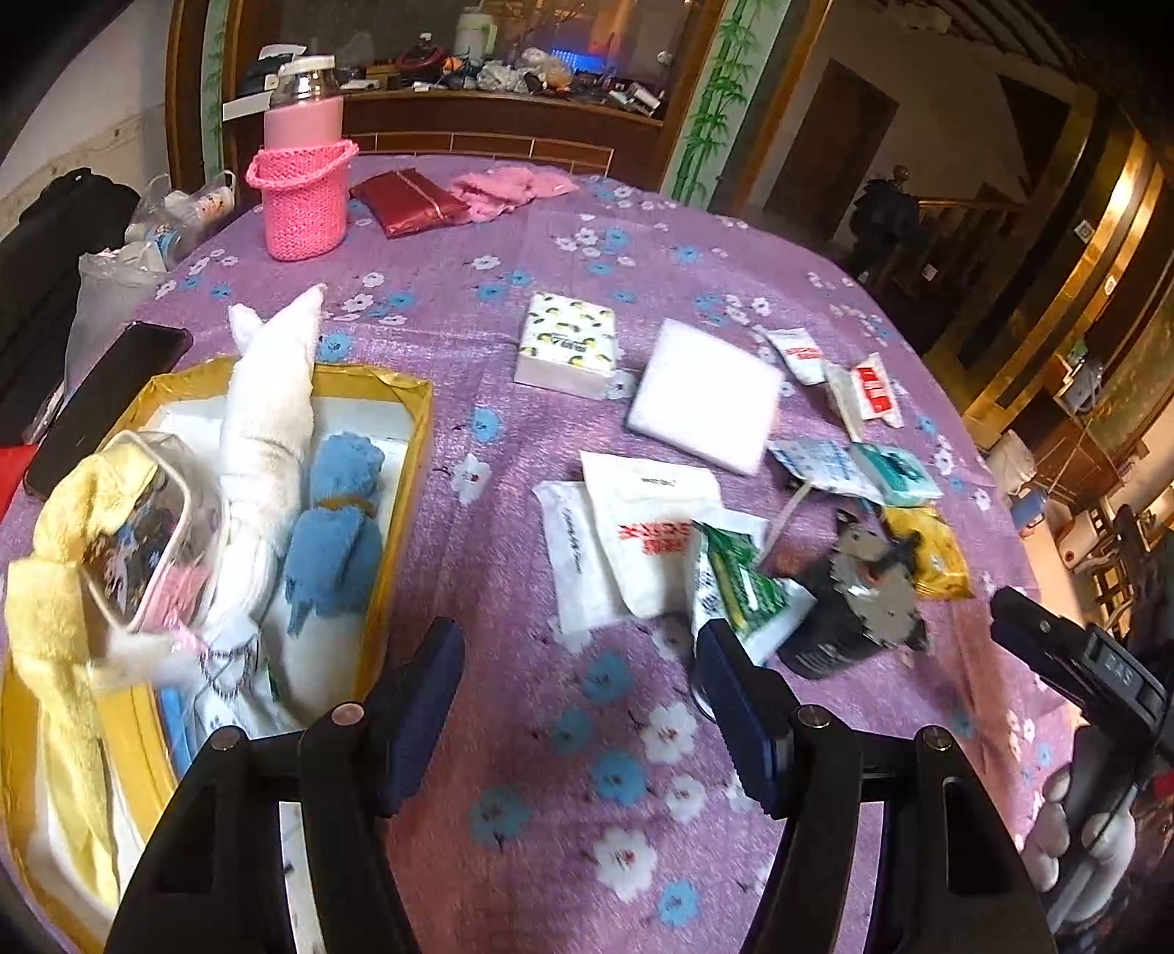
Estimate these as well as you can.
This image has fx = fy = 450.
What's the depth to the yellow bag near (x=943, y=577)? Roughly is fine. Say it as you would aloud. two hundred fifteen millimetres
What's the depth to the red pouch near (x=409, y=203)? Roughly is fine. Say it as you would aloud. three hundred thirty-nine millimetres
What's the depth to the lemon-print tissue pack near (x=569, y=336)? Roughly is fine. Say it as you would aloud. two hundred forty-five millimetres
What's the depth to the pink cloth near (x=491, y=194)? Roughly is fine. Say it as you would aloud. three hundred seventy-five millimetres
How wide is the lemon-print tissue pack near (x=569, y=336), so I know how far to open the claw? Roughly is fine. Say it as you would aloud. fifty-five millimetres
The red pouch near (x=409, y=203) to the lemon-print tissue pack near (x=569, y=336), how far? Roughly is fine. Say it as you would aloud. two hundred sixty-seven millimetres
